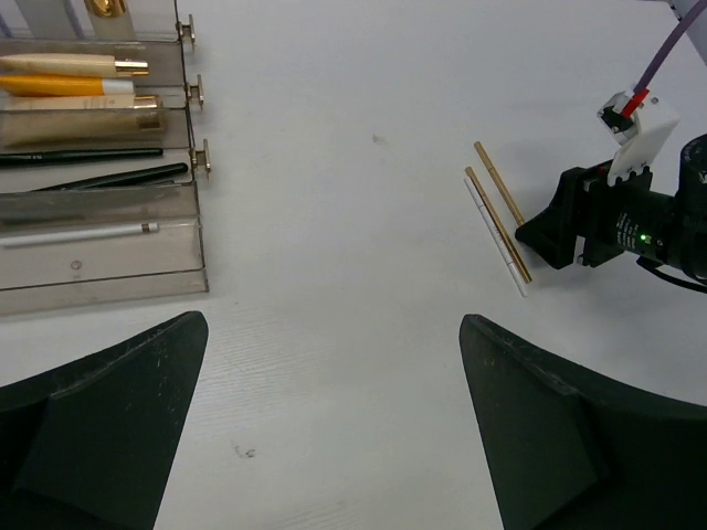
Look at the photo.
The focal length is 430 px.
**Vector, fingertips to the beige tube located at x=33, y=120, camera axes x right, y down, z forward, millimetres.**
[-279, -153, 236]

